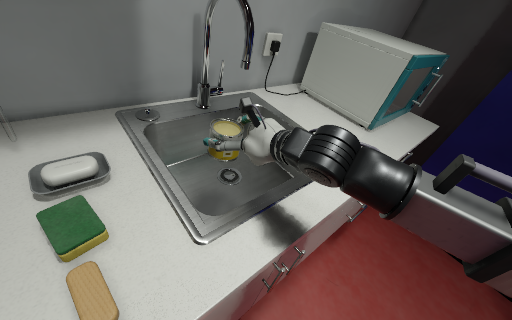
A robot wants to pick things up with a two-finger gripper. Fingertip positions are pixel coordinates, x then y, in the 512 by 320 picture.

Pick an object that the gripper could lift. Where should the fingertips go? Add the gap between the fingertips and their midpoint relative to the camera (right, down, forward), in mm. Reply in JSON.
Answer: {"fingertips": [[42, 246], [104, 214]], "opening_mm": 87, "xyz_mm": [-302, 115, 365]}

